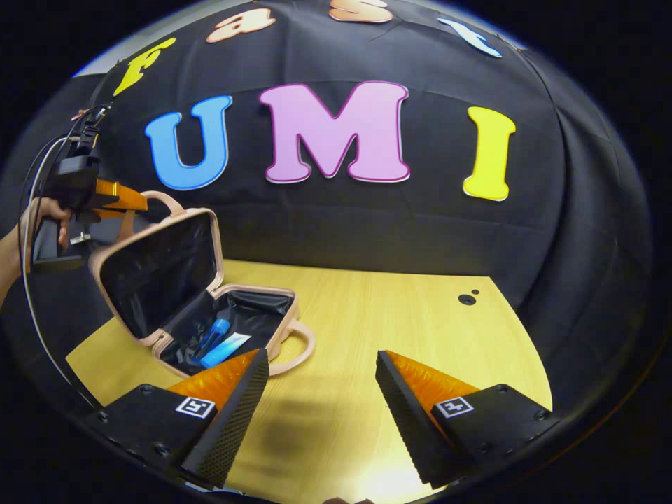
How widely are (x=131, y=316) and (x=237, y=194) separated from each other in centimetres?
44.8

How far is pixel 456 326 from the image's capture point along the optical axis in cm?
45.9

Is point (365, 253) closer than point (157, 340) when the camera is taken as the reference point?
No

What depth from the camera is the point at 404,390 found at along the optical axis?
8.8 cm

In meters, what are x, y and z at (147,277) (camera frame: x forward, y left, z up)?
(0.302, 0.352, -0.052)

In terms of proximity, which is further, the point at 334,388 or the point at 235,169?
the point at 235,169

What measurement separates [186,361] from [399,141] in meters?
0.737

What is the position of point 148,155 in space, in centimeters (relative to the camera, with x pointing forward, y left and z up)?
(45.1, 59.0, 36.3)

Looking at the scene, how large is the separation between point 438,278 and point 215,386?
2.308ft

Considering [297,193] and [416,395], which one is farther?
[297,193]

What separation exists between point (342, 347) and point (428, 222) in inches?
16.64

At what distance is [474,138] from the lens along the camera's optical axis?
42.4 centimetres

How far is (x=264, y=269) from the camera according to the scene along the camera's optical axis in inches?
29.21

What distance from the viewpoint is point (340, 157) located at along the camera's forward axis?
0.487 m

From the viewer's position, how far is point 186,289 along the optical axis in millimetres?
418

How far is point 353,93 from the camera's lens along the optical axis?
39.7 centimetres

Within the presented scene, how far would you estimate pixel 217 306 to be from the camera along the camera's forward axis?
1.608ft
